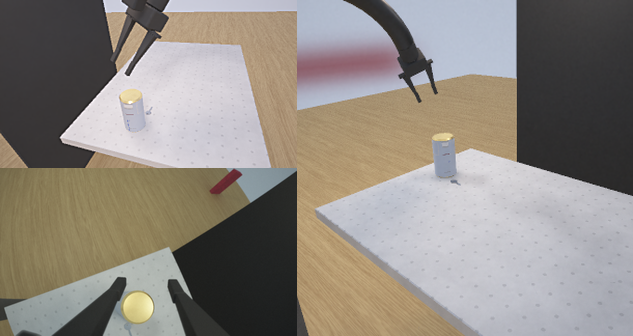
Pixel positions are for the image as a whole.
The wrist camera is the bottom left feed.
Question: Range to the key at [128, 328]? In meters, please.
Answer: Depth: 0.310 m.

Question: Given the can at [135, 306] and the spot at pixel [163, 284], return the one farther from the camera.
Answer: The spot at pixel [163, 284] is deeper.

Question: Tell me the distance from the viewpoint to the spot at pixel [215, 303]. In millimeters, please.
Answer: Looks like 663 mm.

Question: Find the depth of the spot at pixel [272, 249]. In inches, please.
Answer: Depth: 13.2 in.

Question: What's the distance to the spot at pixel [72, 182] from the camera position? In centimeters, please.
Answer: It's 108.3 cm away.

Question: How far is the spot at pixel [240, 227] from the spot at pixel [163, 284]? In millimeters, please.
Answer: Roughly 384 mm in a straight line.

